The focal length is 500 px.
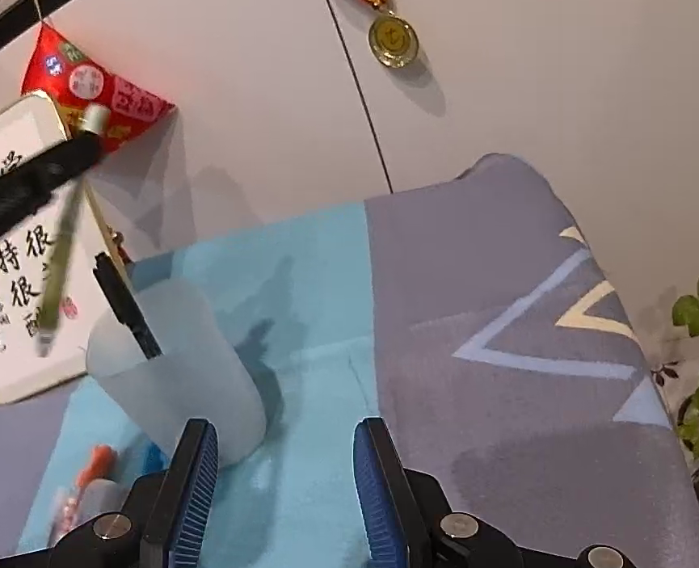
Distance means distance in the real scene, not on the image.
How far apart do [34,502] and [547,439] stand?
0.34m

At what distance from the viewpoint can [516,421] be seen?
245 mm

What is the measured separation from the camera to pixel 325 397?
29.7 centimetres

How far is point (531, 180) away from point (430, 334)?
0.647 ft

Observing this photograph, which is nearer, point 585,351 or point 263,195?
point 585,351

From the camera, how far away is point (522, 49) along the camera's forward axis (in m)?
0.50

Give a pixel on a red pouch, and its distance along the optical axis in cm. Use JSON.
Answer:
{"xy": [98, 91], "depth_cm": 50.0}

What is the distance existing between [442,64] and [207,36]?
10.90 inches

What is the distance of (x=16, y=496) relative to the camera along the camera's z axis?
0.940 ft

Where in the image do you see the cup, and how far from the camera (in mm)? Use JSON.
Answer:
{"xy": [195, 390], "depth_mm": 238}

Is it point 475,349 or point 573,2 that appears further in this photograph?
point 573,2

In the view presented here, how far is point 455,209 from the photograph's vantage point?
412mm

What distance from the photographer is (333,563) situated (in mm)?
212

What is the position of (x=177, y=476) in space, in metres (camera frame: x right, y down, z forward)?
(-0.034, 0.038, 0.090)

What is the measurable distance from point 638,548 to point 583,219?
1.747 ft

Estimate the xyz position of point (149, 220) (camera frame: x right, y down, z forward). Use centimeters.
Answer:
(-30.2, -9.8, 70.8)

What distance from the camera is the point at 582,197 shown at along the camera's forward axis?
607 mm

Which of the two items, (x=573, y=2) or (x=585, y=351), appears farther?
(x=573, y=2)

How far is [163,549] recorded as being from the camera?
0.07 m

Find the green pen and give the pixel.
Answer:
[62, 269]

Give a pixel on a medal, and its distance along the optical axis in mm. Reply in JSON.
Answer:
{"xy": [393, 39], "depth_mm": 497}

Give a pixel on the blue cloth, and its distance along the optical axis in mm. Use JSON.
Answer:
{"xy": [317, 301], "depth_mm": 371}

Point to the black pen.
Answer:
(129,309)
